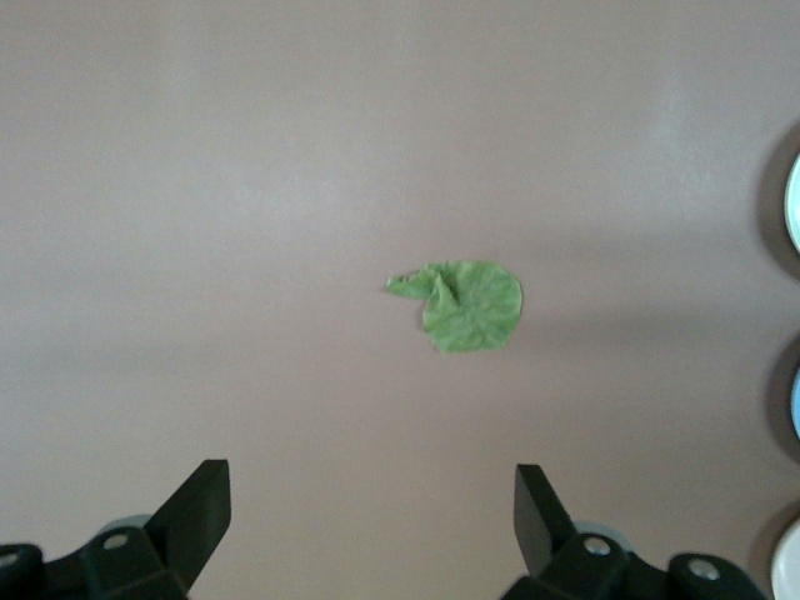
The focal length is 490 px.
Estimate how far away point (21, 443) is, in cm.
61.0
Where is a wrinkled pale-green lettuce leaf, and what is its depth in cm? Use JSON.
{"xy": [473, 296], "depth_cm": 53.6}
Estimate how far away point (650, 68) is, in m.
0.490
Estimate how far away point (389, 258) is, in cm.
54.0
